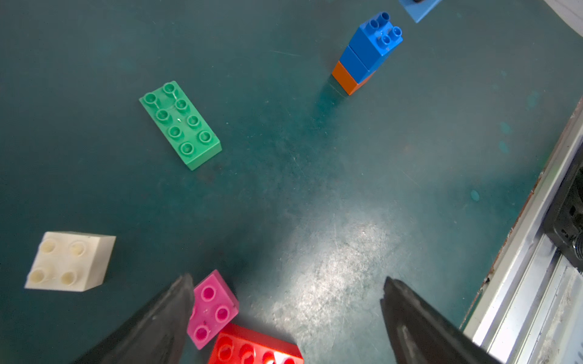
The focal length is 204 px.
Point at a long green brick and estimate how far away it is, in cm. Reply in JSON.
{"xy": [179, 124], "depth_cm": 16.1}
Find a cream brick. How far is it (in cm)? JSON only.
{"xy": [69, 261], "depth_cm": 12.8}
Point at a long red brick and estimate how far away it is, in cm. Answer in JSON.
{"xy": [255, 346], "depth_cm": 13.9}
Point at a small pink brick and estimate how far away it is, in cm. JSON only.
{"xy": [213, 308], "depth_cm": 13.7}
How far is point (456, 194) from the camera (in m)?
0.22
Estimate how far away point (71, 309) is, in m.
0.14
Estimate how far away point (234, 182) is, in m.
0.18
